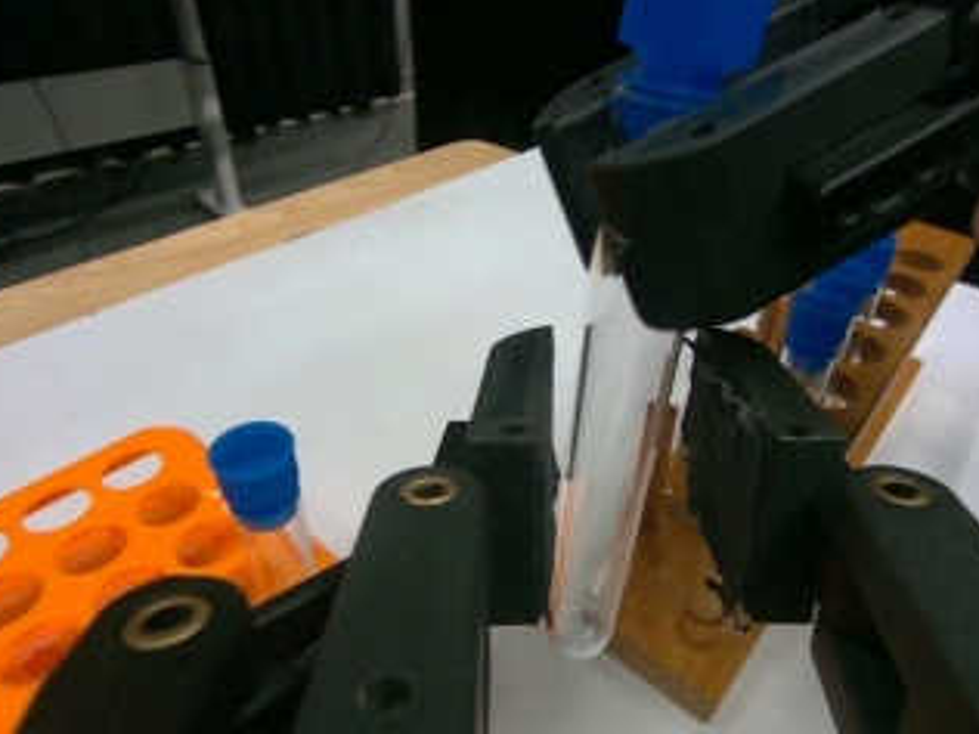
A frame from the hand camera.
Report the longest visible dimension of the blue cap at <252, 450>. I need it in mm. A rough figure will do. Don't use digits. Twenty-two millimetres.
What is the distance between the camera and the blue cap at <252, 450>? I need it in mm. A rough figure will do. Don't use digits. One hundred thirty-five millimetres.
